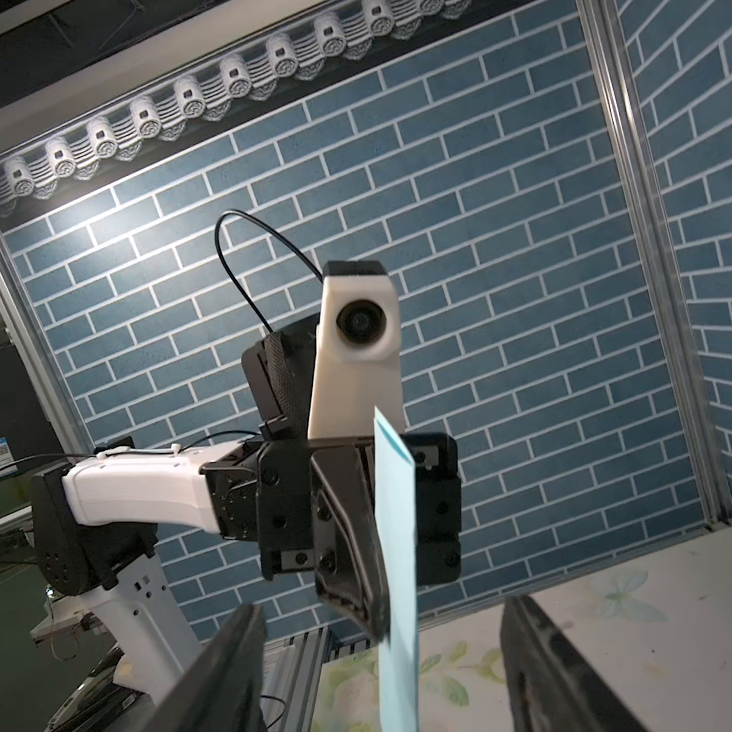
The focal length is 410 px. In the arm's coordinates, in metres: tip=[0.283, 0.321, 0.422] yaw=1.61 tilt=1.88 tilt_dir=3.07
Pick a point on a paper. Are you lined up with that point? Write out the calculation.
Paper: pixel (396, 538)
Spot straight below the gripper: below the image
Offset right in the image ≈ 0.008 m
Offset up in the image ≈ 0.026 m
Image right, in the arm's axes = (cos(yaw), sin(yaw)) = (cos(1.61), sin(1.61)) = (-0.039, 0.999)
Image up, in the arm's axes = (-sin(yaw), cos(yaw)) = (-0.999, -0.039)
Move = offset right * image right + offset up * image up = 0.008 * (-0.039, 0.999) + 0.026 * (-0.999, -0.039) = (-0.026, 0.007) m
Target = tip + move = (0.283, 0.321) + (-0.026, 0.007) = (0.257, 0.328) m
Length of the move = sqrt((-0.026)^2 + 0.007^2) = 0.027 m
Lined up (within 0.02 m)? 0.027 >= 0.02, so no
